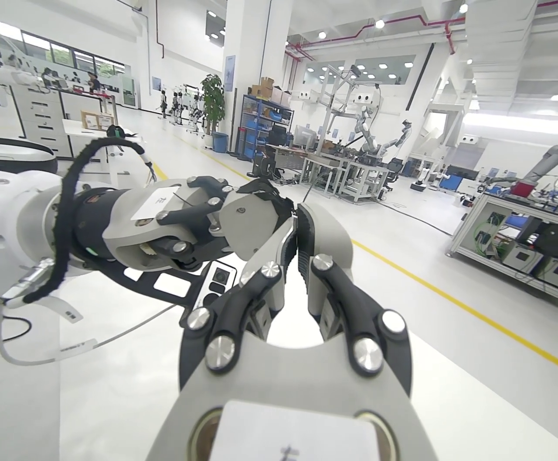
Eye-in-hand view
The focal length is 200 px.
Input: What distance separates the spot at (129,104) from the camera in cm? Roughly is fine. Answer in JSON.
Output: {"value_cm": 587}
Input: how far is the spot at (358,160) from the spot at (151,391) in real life
(Unit: cm) Roughly is fine. Answer in JSON.
Output: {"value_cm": 445}
Input: I need to know: is the spot at (418,36) nearer the camera than the spot at (151,391) is? Answer in JSON.
Output: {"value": false}
Input: Range to the spot at (304,244) in cm? Roughly is fine. Answer in JSON.
Output: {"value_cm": 11}
Input: Determine whether the spot at (95,212) or the spot at (322,319) is closer to the camera. Answer in JSON.
Output: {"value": "spot at (322,319)"}
Input: In this picture, how far from the camera is the spot at (358,160) in cm? Roughly is fine. Answer in JSON.
Output: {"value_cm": 419}
Input: The spot at (304,244) to the spot at (322,319), how far in cm? Roughly is fine. Answer in JSON.
Output: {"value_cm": 4}
Input: What's the straight distance from the spot at (418,36) over to the spot at (95,212) in cm? Roughly is fine. Answer in JSON.
Output: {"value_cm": 735}
